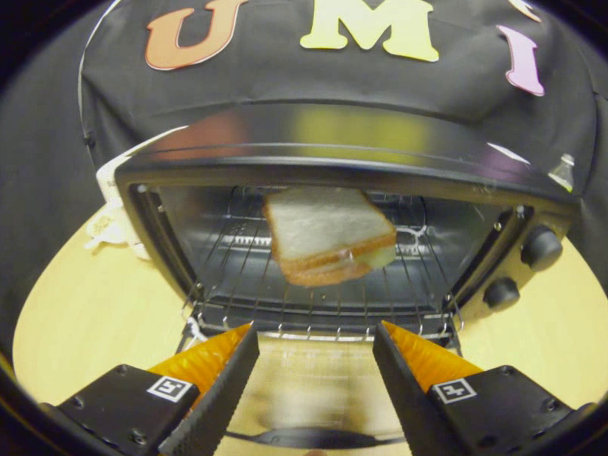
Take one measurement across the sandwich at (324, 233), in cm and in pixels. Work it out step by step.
Physical size ≈ 10.6 cm
Endpoints: (272, 244), (389, 221)
Size in the image = √((389 − 272)² + (244 − 221)²) = 119 px
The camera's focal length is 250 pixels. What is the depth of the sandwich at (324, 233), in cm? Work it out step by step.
Depth = focal length × physical size ÷ size in the image = 250 × 10.6 ÷ 119 = 22.3 cm
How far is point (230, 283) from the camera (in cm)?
24.6
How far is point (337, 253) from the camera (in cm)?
19.1
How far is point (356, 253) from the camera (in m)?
0.195
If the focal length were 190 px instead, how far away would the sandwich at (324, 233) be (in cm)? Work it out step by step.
Depth = focal length × physical size ÷ size in the image = 190 × 10.6 ÷ 119 = 16.9 cm
